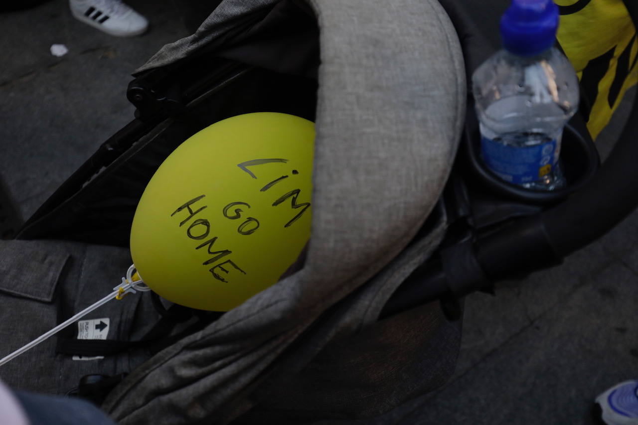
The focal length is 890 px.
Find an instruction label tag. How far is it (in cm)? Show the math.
Pixel: (92, 334)
Edges: (80, 359), (99, 318)
Size in the image = √((99 − 80)² + (359 − 318)²) = 45 px
Physical size ≈ 5.4 cm
Distance from the camera = focal length × physical size / size in the image = 890 × 5.4 / 45 = 106.8 cm
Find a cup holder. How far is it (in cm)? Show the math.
Pixel: (570, 166)
Edges: (473, 172), (599, 163)
Size in the image = √((599 − 473)² + (172 − 163)²) = 126 px
Physical size ≈ 11.4 cm
Distance from the camera = focal length × physical size / size in the image = 890 × 11.4 / 126 = 80.5 cm
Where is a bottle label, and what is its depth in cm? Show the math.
Pixel: (519, 159)
Edges: (483, 157), (555, 163)
Size in the image = √((555 − 483)² + (163 − 157)²) = 72 px
Physical size ≈ 6.3 cm
Distance from the camera = focal length × physical size / size in the image = 890 × 6.3 / 72 = 77.9 cm
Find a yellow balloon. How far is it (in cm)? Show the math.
Pixel: (227, 212)
Edges: (159, 294), (301, 118)
Size in the image = √((301 − 159)² + (294 − 118)²) = 226 px
Physical size ≈ 23.0 cm
Distance from the camera = focal length × physical size / size in the image = 890 × 23.0 / 226 = 90.6 cm
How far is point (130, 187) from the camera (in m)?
1.081
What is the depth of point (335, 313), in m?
0.792
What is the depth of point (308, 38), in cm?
94.9
